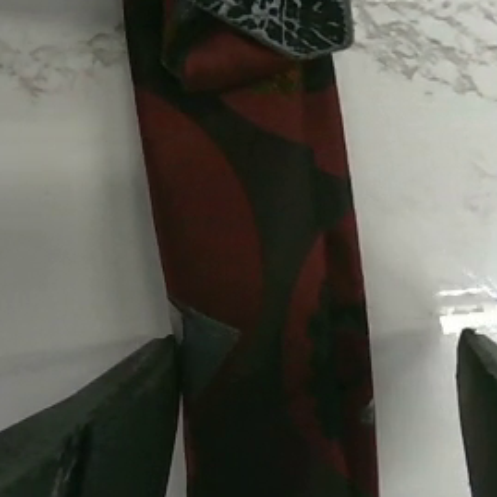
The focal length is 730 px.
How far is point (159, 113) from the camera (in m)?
0.143
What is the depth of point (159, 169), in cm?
14.5
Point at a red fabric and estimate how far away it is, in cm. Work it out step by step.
Pixel: (242, 121)
Edges: (182, 344), (366, 326)
Size in the image = √((366 − 182)² + (344 − 326)²) = 185 px
Physical size ≈ 3.9 cm
Distance from the camera = focal length × physical size / size in the image = 730 × 3.9 / 185 = 15.4 cm
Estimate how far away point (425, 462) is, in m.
0.171
